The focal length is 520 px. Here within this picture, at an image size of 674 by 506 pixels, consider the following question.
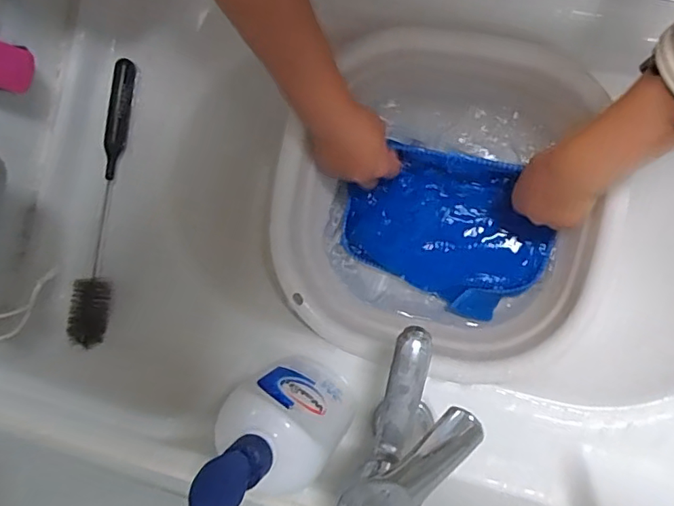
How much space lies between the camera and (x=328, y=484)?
44.0 centimetres

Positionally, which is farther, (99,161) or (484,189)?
(99,161)

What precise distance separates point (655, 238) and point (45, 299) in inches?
24.10

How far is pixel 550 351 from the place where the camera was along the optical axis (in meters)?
0.462

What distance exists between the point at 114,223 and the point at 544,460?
479mm

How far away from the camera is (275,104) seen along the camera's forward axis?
1.974ft

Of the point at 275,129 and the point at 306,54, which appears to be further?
the point at 275,129

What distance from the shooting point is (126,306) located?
21.87 inches

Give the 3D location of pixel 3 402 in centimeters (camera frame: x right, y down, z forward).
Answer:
(-30.3, 13.5, 51.8)

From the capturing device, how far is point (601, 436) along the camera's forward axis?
1.492 ft

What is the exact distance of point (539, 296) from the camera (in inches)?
20.20

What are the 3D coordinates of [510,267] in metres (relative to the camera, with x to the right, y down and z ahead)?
(0.183, 0.015, 0.534)

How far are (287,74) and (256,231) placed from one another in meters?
0.236

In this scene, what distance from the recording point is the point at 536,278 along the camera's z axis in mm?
524

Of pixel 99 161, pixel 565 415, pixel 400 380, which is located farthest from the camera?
pixel 99 161

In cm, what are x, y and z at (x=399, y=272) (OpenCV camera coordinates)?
(6.9, 2.0, 56.3)

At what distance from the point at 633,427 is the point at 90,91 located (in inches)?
24.58

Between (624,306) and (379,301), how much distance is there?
25.0 centimetres

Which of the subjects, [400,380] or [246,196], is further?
[246,196]

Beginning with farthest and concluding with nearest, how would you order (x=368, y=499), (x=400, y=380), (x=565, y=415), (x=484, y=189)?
(x=484, y=189) → (x=565, y=415) → (x=400, y=380) → (x=368, y=499)

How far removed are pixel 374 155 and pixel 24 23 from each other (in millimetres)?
350

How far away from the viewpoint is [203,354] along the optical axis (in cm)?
53.8

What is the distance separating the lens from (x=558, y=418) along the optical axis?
470 millimetres
